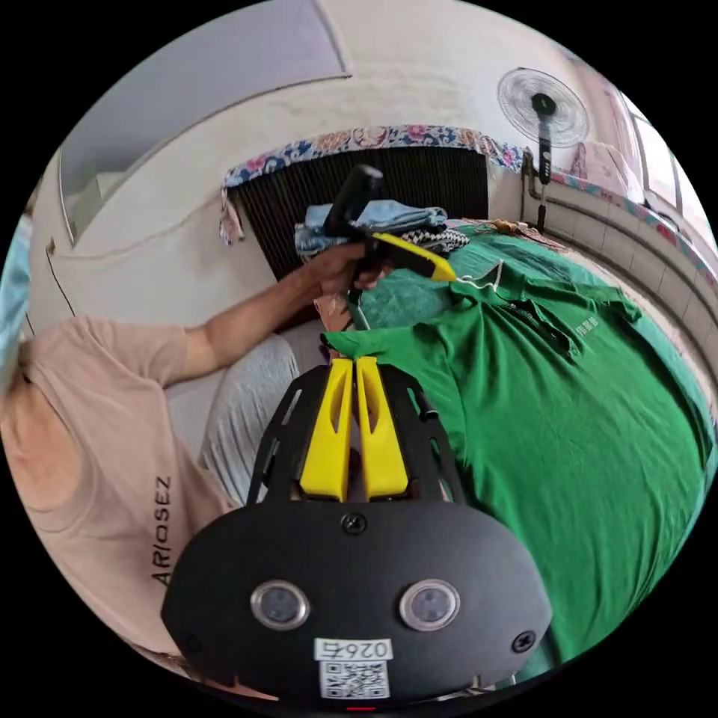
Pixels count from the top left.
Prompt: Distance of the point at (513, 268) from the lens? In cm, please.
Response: Close to 46.3 cm.

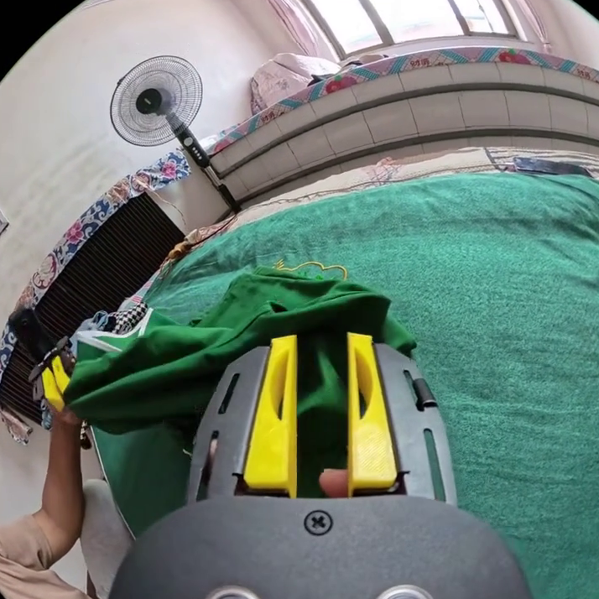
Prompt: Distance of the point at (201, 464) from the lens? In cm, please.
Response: Close to 5.8 cm.

